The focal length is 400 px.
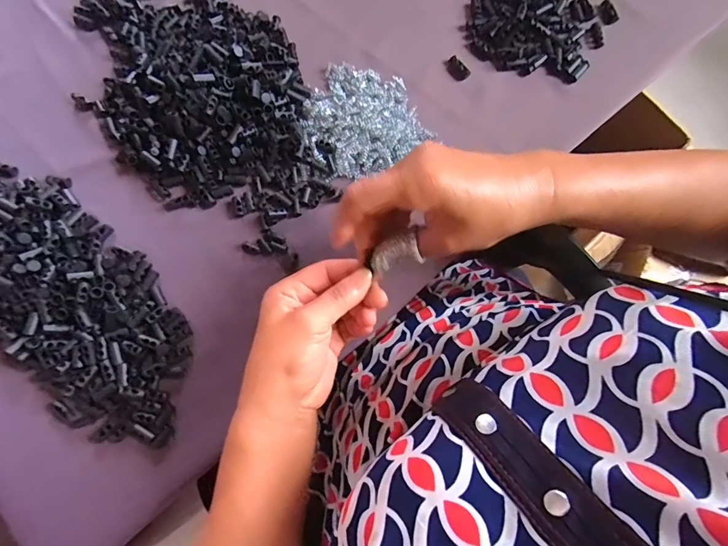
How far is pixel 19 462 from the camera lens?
0.306m

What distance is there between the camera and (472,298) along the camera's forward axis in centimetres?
37.5

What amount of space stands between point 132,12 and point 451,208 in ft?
1.235

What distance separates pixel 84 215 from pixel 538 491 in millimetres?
399

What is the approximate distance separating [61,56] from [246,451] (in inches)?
16.14

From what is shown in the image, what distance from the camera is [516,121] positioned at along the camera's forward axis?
0.394 meters

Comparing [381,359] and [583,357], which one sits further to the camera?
[381,359]

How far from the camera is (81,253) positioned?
336mm

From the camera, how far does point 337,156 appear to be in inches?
14.34

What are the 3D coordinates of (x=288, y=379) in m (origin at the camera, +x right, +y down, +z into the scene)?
(-0.048, 0.067, 0.250)

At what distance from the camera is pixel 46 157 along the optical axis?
360 mm

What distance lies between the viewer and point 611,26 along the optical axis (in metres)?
0.410

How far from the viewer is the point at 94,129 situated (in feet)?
1.221

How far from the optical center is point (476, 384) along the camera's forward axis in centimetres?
23.0

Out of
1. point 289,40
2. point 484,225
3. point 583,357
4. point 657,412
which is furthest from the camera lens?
point 289,40

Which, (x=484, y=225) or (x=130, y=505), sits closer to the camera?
(x=484, y=225)

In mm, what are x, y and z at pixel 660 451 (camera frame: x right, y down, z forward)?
(130, 78, 174)

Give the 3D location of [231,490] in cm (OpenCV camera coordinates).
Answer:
(-8.3, 13.6, 24.8)

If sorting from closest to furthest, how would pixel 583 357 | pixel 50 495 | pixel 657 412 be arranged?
pixel 657 412
pixel 583 357
pixel 50 495

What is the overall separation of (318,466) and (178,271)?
0.207m

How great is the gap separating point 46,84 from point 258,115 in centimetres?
21.1

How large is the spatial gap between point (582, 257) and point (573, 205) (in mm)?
193

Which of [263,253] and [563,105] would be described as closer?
[263,253]
